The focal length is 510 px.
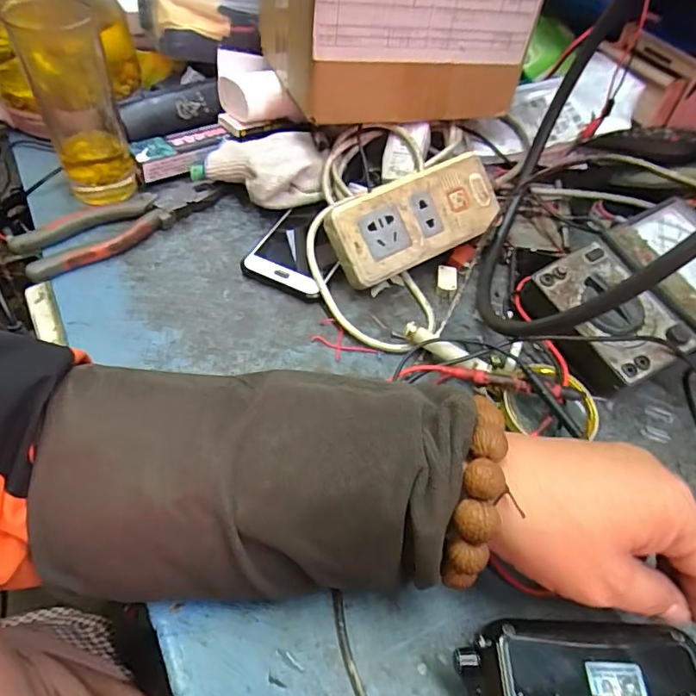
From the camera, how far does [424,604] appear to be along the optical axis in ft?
0.94

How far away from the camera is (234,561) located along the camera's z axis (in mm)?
239

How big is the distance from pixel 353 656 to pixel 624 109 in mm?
549

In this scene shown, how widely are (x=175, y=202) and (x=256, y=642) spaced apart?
37.1 cm

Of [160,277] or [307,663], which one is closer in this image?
[307,663]

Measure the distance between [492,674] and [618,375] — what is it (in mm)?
221

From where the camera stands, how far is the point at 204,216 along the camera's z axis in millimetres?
484

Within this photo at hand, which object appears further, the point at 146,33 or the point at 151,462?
the point at 146,33

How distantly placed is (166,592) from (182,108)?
45.6cm

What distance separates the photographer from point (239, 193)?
50.1 centimetres

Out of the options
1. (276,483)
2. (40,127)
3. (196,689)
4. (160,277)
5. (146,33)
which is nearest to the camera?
(276,483)

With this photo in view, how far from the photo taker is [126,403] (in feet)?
0.82

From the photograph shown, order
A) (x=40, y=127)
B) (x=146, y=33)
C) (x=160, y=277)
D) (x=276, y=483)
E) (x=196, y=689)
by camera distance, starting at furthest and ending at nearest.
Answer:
(x=146, y=33) → (x=40, y=127) → (x=160, y=277) → (x=196, y=689) → (x=276, y=483)

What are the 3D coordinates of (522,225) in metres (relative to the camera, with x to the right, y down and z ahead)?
(0.171, -0.120, 0.498)

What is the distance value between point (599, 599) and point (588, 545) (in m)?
0.03

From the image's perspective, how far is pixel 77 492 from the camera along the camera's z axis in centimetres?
22.8

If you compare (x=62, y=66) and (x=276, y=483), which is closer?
(x=276, y=483)

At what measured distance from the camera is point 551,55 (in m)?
0.62

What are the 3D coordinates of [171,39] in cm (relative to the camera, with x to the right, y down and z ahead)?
(-19.0, -33.3, 54.9)

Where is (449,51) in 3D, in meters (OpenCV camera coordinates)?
(0.086, -0.251, 0.430)

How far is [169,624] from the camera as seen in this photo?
268mm

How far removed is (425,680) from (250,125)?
499 mm

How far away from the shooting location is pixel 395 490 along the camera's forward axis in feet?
0.71
